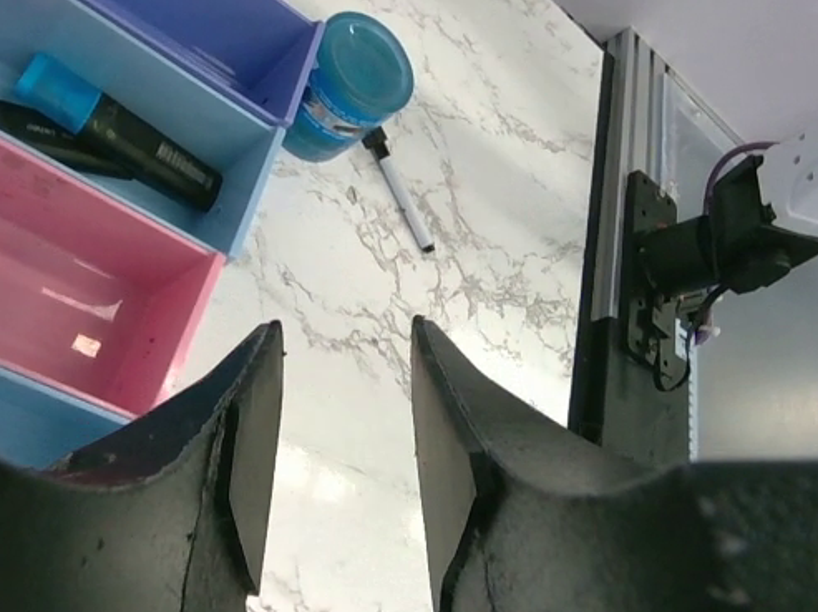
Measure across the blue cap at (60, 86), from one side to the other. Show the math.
True span ≈ 2.4 cm
Edge pixels: (44, 113), (71, 71)
Span in pixels = √((71 − 44)² + (113 − 71)²) = 50 px
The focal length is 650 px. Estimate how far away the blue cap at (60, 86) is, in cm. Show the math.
Depth = focal length × true span ÷ span in pixels = 650 × 2.4 ÷ 50 = 31.2 cm
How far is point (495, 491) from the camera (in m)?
0.06
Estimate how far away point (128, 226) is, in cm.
26.5
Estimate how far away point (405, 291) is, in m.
0.43
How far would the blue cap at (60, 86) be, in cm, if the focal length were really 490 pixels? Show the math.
Depth = focal length × true span ÷ span in pixels = 490 × 2.4 ÷ 50 = 23.5 cm
